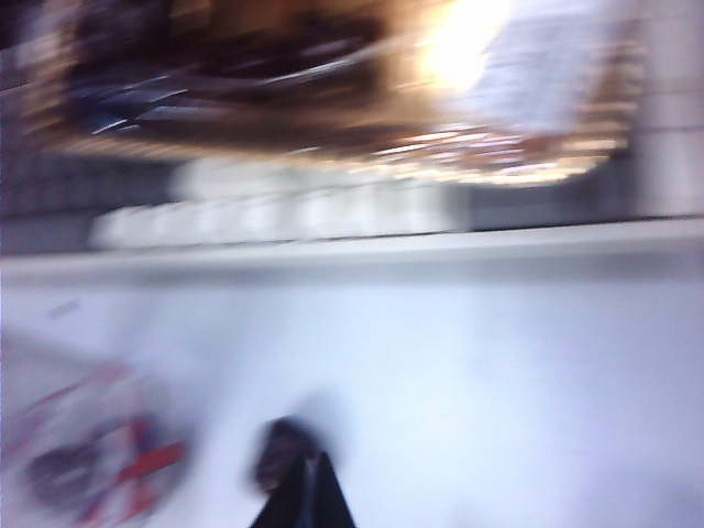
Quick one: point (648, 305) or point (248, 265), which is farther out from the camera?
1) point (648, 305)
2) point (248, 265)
2) point (248, 265)
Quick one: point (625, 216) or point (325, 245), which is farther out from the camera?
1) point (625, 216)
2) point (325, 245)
2) point (325, 245)
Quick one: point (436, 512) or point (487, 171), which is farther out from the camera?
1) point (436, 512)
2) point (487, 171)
1) point (436, 512)
